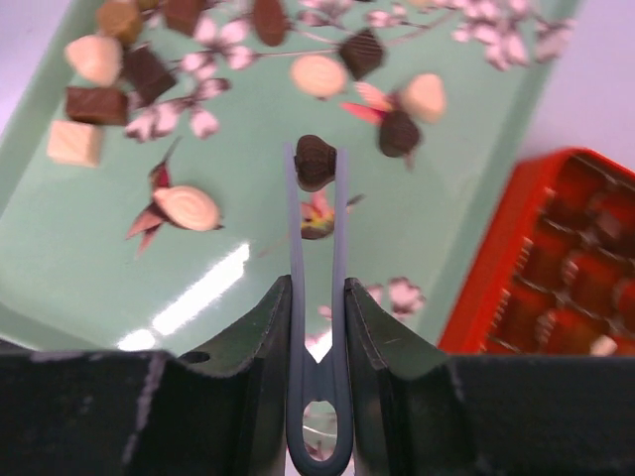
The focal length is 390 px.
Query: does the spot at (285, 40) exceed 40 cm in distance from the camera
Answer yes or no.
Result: no
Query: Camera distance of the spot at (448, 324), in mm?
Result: The depth is 264 mm.
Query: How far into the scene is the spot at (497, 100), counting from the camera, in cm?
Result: About 28.9 cm.
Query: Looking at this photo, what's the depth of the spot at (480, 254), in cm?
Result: Roughly 26.5 cm.
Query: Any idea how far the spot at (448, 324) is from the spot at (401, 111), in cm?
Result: About 14.9 cm apart.
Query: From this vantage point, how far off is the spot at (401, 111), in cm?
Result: Roughly 26.5 cm.
